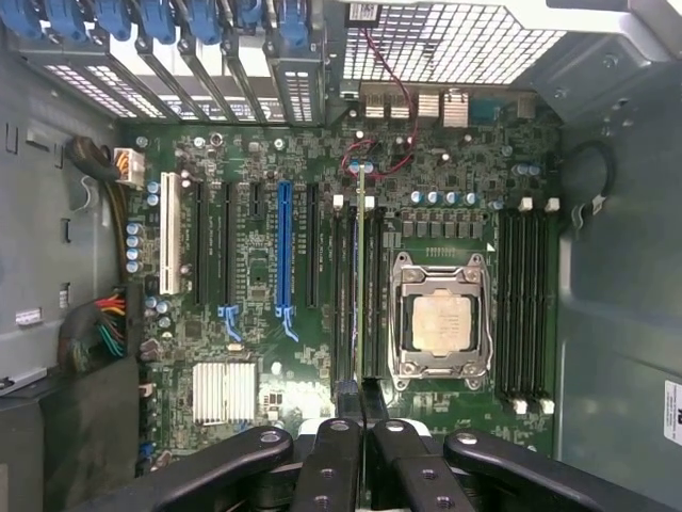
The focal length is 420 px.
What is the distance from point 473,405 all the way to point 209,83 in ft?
0.935

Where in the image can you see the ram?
[361,289]

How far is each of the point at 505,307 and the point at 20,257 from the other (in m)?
0.307

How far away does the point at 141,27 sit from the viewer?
19.2 cm

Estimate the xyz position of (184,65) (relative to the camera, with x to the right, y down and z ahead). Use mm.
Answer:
(-80, -100, 213)

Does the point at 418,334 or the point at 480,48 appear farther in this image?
the point at 418,334

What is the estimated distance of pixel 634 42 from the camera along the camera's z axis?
181 mm

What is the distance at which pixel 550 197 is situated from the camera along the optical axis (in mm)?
317

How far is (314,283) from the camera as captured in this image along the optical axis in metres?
0.309

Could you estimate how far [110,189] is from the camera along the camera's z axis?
0.289 m

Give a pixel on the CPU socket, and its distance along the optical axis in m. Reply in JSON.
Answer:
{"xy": [439, 323], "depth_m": 0.309}

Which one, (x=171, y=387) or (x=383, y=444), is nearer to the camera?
(x=383, y=444)

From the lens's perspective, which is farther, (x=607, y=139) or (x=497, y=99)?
(x=497, y=99)

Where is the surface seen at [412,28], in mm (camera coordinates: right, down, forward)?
(37, -117, 209)

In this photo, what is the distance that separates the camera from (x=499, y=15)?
0.196 metres

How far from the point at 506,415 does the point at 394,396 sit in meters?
0.087

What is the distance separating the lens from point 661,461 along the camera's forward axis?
219 mm

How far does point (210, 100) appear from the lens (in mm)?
261

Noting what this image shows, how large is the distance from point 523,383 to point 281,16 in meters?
0.291
